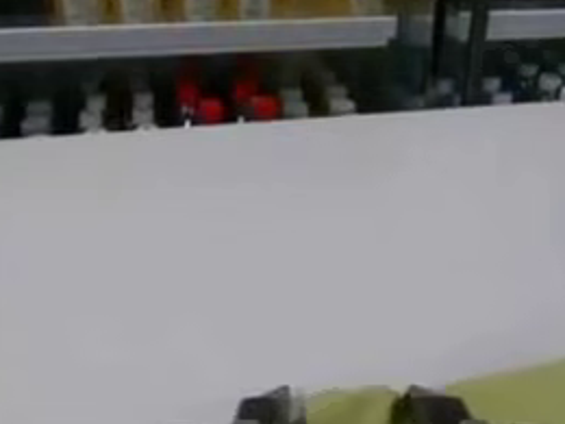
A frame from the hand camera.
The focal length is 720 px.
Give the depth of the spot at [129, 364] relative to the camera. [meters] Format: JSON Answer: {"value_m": 0.252}
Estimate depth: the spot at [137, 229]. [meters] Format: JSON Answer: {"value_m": 0.331}
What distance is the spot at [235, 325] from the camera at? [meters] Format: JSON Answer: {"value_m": 0.270}
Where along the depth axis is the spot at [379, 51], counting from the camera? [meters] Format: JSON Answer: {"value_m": 1.039}
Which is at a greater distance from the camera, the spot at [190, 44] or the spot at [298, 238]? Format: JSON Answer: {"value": "spot at [190, 44]"}
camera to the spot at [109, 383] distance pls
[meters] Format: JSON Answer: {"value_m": 0.243}
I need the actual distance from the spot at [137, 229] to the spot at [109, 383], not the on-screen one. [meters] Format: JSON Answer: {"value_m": 0.102}
